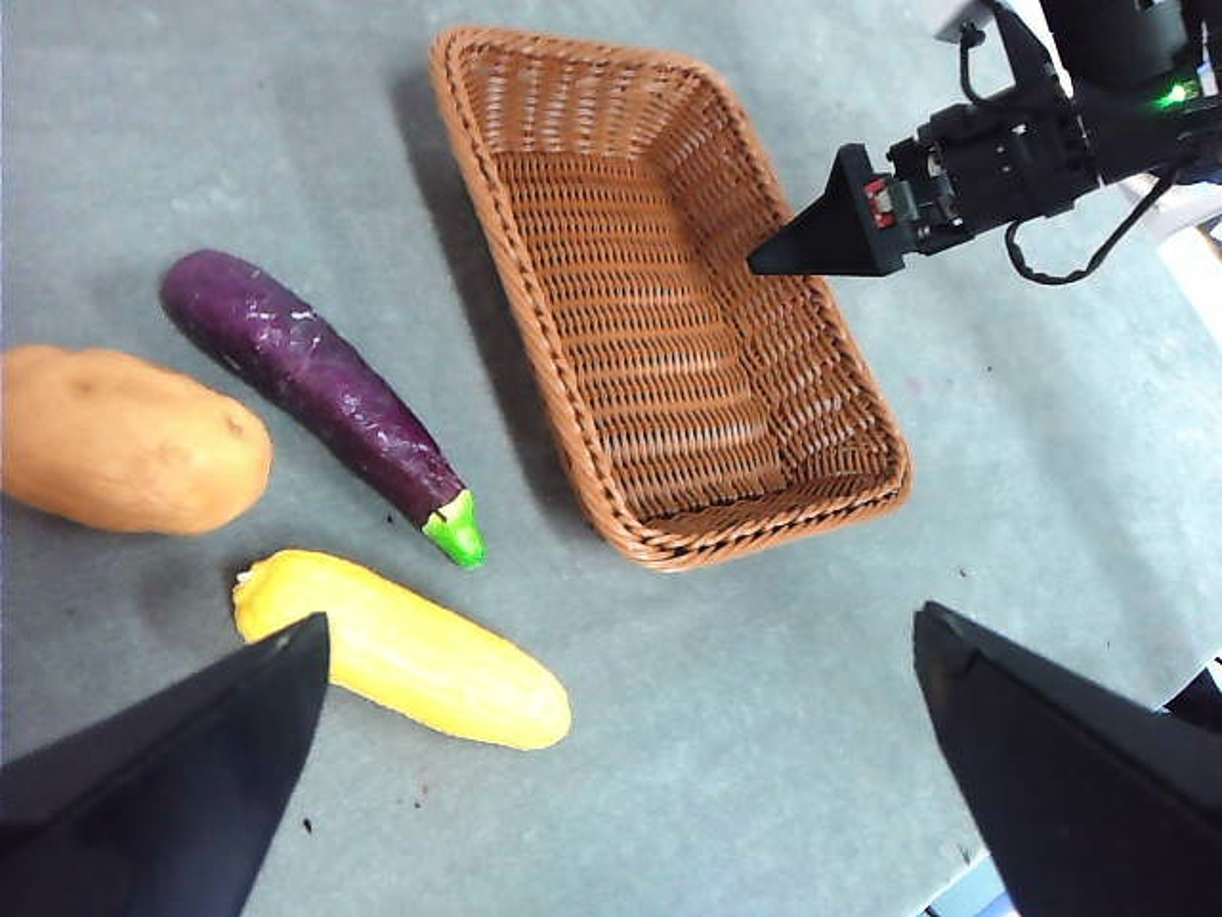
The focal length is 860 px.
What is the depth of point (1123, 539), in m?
0.62
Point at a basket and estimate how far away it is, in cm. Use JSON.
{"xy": [669, 287], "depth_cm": 51.2}
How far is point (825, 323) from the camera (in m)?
0.48
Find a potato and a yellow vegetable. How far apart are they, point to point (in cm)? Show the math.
Potato: at (126, 440), depth ≈ 28.5 cm
Yellow vegetable: at (407, 654), depth ≈ 30.9 cm
Difference across the image ≈ 11.4 cm
Depth difference = 30.9 − 28.5 = 2.4 cm
Total distance = √(difference across the image² + depth difference²) = √(11.4² + 2.4²) = 11.6 cm
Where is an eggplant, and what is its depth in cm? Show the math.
Pixel: (316, 396)
Edge pixels: (176, 262), (475, 511)
Span in the image = √((475 − 176)² + (511 − 262)²) = 389 px
Physical span ≈ 15.5 cm
Distance from the camera = focal length × physical span ÷ span in the image = 860 × 15.5 ÷ 389 = 34.3 cm
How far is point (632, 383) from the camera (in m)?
0.47
